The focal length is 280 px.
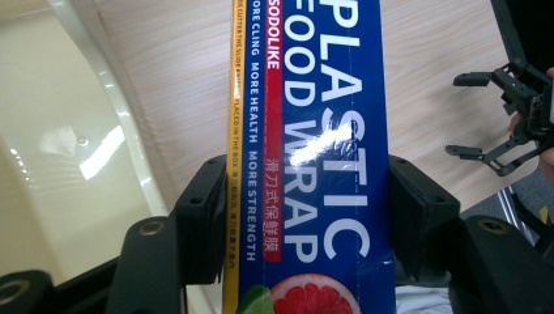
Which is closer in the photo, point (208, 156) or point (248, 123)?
point (248, 123)

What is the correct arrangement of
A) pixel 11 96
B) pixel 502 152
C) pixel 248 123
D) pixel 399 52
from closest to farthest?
1. pixel 248 123
2. pixel 11 96
3. pixel 502 152
4. pixel 399 52

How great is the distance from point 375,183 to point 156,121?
0.30 meters

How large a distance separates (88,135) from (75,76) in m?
0.07

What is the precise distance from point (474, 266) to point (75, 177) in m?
0.36

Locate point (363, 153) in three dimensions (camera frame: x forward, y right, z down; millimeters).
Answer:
(93, 28, -1)

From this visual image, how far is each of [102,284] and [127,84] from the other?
307mm

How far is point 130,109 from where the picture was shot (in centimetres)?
19.7

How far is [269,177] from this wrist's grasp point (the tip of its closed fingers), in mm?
28

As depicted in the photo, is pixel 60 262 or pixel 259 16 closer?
pixel 259 16

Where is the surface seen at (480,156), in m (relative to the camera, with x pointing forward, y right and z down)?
(0.350, 0.252, -0.001)

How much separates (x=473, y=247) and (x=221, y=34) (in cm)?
34.7

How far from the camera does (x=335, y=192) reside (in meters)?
0.09

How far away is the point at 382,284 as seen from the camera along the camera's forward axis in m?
0.09

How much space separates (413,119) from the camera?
0.41 meters

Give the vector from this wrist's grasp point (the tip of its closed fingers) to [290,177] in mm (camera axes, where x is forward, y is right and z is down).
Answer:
(-25, -5, -1)

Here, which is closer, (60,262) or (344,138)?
(344,138)

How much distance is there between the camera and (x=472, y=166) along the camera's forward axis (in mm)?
440

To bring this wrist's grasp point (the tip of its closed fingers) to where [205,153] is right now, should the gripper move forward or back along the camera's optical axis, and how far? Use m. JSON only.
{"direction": "forward", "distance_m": 0.228}

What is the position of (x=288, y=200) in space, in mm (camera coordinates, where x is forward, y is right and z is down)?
(87, 3, 13)

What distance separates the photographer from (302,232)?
86mm

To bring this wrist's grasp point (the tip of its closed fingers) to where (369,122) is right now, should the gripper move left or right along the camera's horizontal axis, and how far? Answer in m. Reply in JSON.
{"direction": "right", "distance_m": 0.021}

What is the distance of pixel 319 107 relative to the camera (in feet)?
0.31

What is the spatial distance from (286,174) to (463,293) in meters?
0.05

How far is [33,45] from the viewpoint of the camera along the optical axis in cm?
29.8

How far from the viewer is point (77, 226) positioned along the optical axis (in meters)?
0.31

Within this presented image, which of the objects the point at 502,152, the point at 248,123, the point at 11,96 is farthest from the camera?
the point at 502,152
